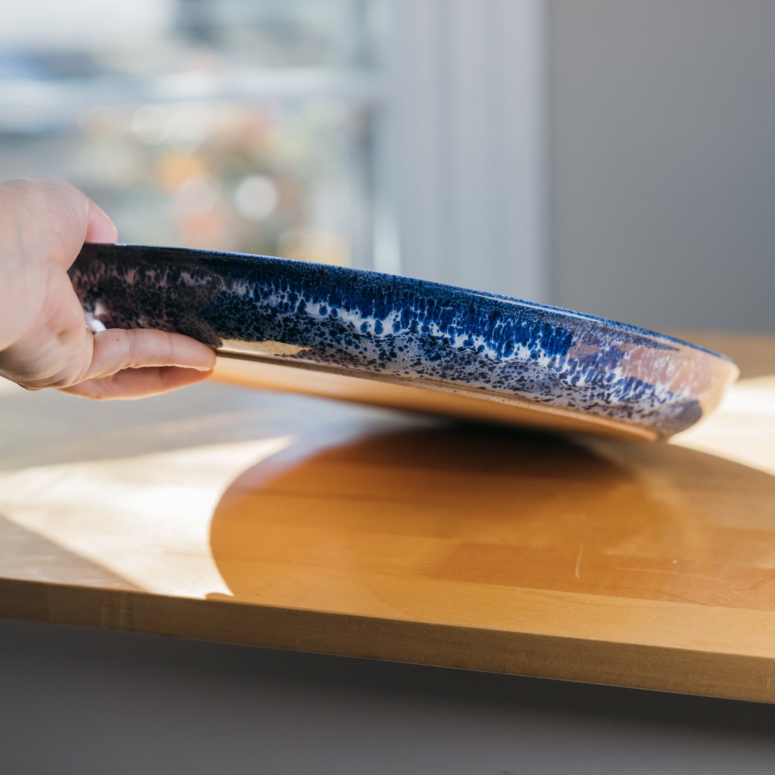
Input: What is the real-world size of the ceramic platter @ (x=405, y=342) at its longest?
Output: 13 inches
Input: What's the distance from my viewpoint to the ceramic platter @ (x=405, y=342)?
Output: 22 inches
